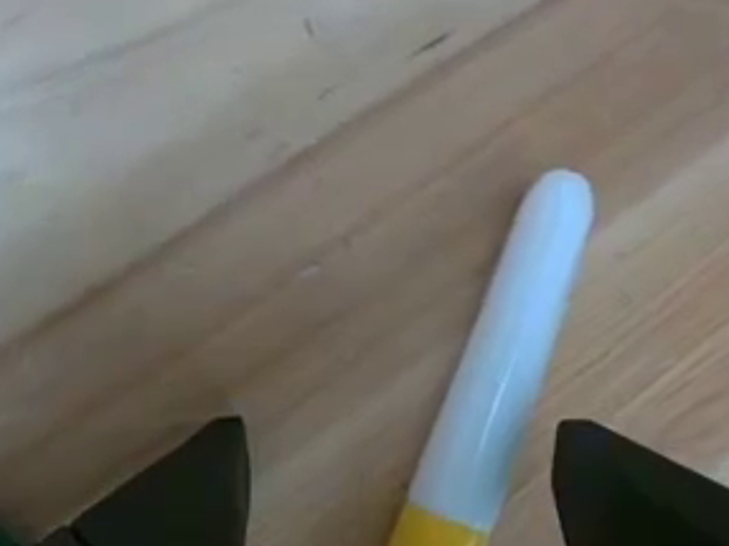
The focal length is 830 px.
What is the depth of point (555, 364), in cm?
11.5
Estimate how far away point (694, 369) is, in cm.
12.2
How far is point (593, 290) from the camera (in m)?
0.116
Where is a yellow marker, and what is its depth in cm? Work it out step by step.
Pixel: (461, 486)
Edges: (421, 459), (506, 488)
Apparent span = sqrt((506 - 421)**2 + (488 - 459)**2) = 90 px
Actual span ~ 1.2 cm
Distance = focal length * actual span / apparent span = 830 * 1.2 / 90 = 11.1 cm
